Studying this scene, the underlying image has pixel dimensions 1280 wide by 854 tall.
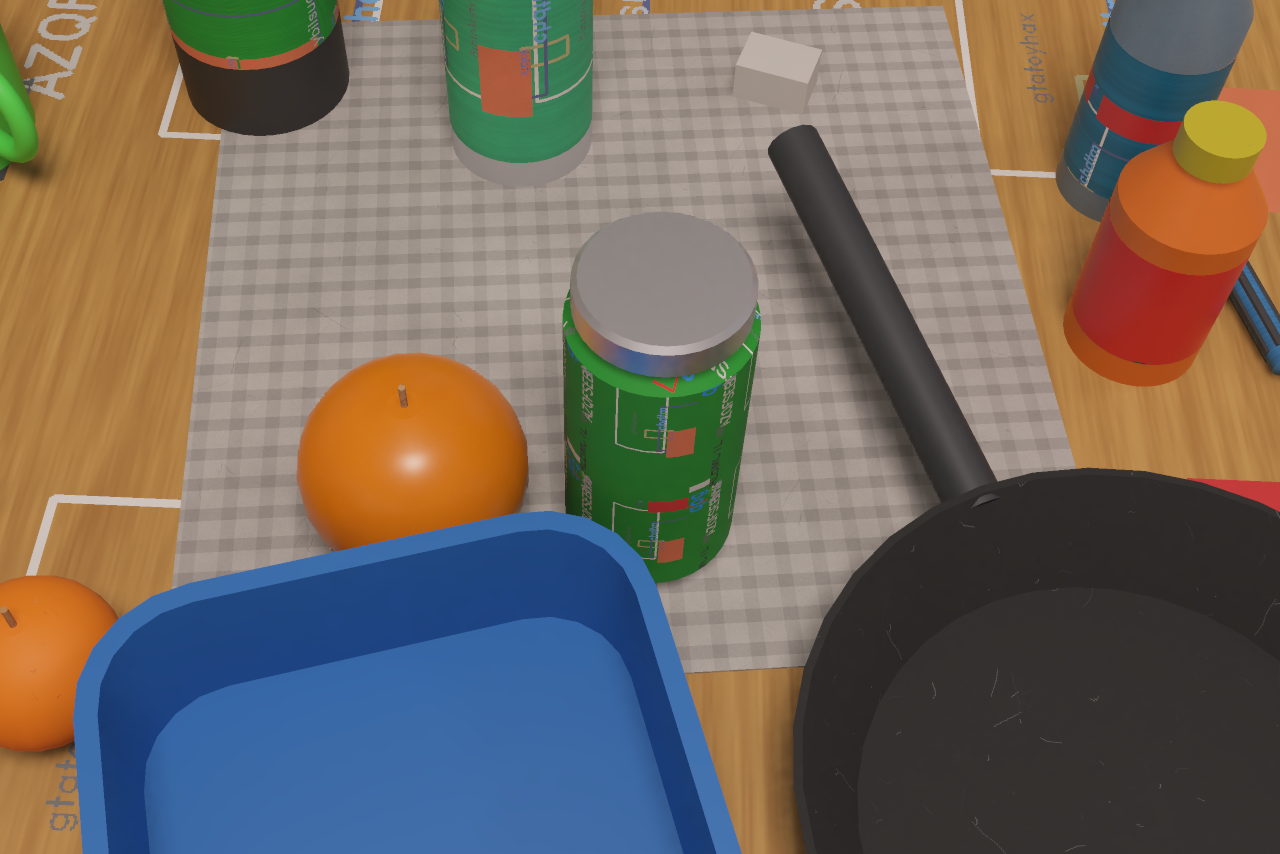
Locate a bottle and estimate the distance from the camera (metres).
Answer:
(1170, 249), 0.582 metres

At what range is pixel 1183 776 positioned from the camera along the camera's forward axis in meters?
0.542

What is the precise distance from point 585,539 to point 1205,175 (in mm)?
265

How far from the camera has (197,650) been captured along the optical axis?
0.524 m

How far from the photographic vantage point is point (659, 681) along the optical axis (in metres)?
0.497

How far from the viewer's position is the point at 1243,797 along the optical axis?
1.764ft

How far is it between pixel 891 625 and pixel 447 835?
172mm

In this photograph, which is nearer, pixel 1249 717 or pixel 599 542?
pixel 599 542

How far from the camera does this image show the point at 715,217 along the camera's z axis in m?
0.693

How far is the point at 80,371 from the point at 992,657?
38.1cm

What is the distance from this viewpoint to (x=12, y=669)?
50.0cm

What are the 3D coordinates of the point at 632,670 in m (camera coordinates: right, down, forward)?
(-0.003, 0.087, 0.551)

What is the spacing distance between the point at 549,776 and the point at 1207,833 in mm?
227

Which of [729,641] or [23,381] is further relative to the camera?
[23,381]

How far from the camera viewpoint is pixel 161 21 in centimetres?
75.8

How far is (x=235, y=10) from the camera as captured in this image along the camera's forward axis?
65.4 cm

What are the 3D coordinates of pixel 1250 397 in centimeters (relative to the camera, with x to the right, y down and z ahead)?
(25.5, -1.2, 64.5)

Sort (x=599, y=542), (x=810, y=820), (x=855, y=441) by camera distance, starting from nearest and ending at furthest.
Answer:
(x=810, y=820) < (x=599, y=542) < (x=855, y=441)
